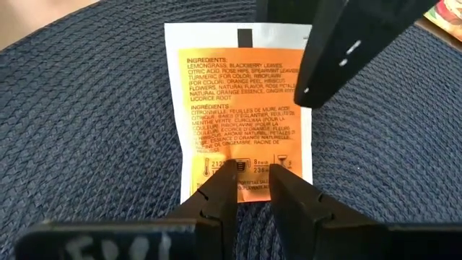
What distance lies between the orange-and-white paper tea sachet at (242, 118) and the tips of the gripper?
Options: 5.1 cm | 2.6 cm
2.6 cm
